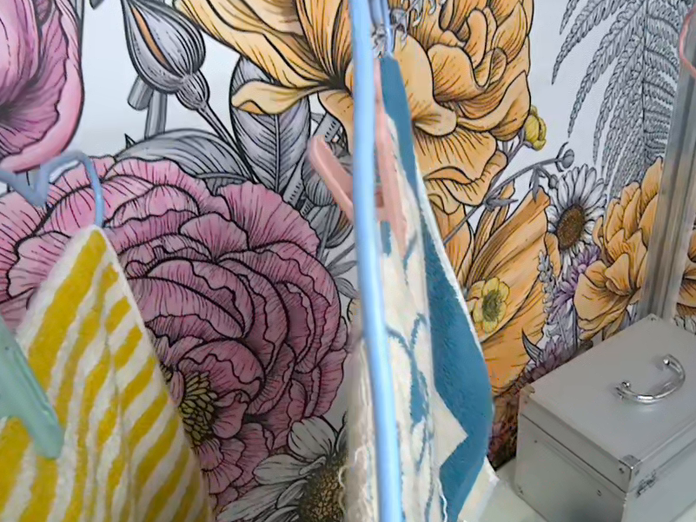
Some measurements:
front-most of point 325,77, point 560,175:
Point 325,77.
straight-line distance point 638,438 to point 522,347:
18.9 cm.
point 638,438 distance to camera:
56.8 cm.
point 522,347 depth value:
72.5 cm.
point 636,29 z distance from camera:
66.5 cm.
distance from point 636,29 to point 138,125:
55.0 cm.
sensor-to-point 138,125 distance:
41.7 cm.
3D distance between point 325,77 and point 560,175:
32.3 cm.
